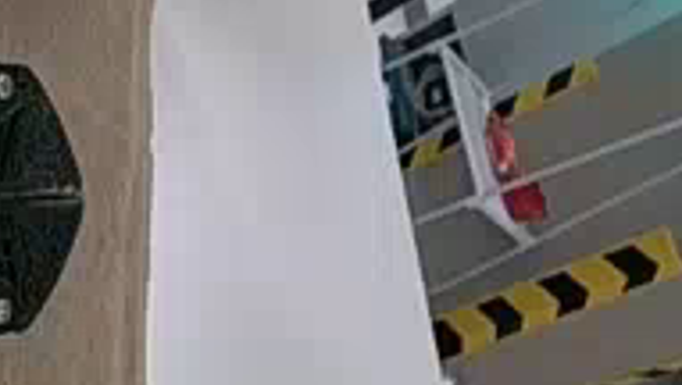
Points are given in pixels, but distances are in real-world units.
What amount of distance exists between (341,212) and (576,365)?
2.14m

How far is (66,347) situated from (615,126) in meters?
2.10

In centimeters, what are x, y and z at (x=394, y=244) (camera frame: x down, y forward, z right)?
(3.5, 52.9, 3.6)

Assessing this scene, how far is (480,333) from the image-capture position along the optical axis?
2.19 m

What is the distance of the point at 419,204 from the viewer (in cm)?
245.2

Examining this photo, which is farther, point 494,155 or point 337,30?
point 494,155

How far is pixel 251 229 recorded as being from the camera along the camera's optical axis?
1.315 feet

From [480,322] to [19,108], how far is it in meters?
2.10

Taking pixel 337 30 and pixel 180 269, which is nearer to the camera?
pixel 180 269

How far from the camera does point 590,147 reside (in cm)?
218.3

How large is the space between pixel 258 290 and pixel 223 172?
66 millimetres

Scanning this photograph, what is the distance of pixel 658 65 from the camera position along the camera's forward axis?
2.17 metres

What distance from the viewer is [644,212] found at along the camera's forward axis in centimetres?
199.5

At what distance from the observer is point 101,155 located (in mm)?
322

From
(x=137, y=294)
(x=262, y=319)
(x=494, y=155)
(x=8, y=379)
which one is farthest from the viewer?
(x=494, y=155)

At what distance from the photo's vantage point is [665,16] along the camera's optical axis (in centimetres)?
223.7

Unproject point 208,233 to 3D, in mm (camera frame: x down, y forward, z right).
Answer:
(20, 372, -63)

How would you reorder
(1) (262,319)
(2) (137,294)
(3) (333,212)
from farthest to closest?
(3) (333,212) → (1) (262,319) → (2) (137,294)

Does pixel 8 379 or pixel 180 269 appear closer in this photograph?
pixel 8 379

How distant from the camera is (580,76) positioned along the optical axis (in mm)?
2310

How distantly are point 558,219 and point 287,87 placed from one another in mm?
1722

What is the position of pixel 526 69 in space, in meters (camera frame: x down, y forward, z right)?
(-0.389, 2.452, 0.586)

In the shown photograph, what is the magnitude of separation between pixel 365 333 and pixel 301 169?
0.11 metres
